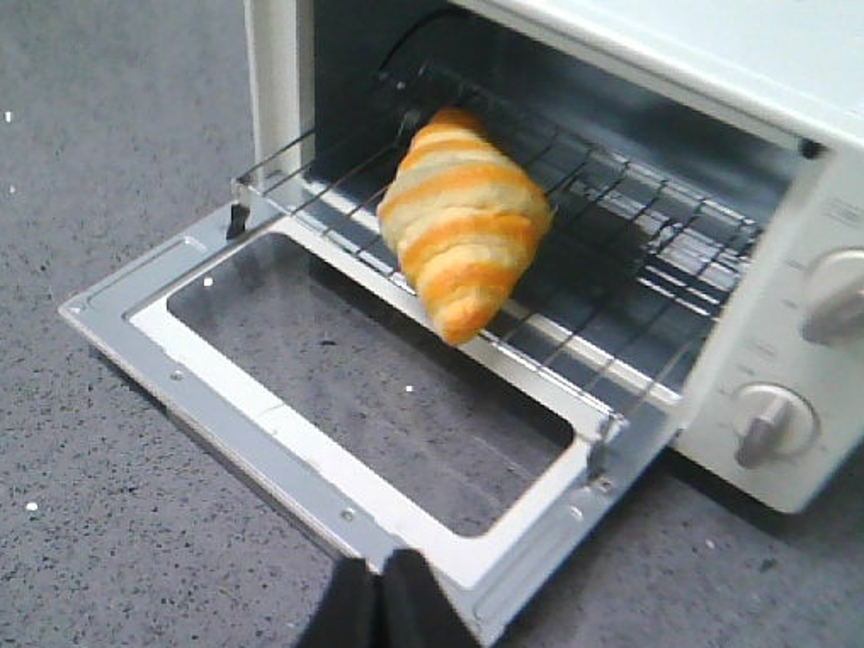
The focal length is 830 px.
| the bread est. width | 2.9 inches. |
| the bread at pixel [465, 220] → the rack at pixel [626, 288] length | 5.4 inches. |
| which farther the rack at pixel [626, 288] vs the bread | The rack. |
